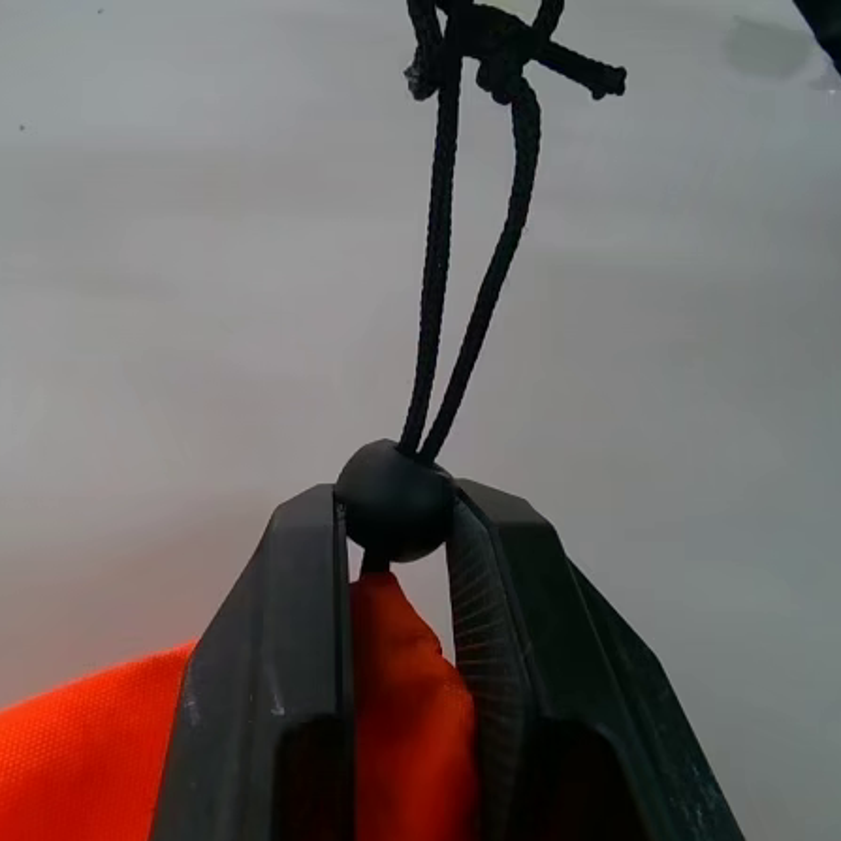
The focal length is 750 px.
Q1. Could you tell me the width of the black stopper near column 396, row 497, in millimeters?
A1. 16 millimeters

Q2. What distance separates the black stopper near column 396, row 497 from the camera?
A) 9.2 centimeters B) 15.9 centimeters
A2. A)

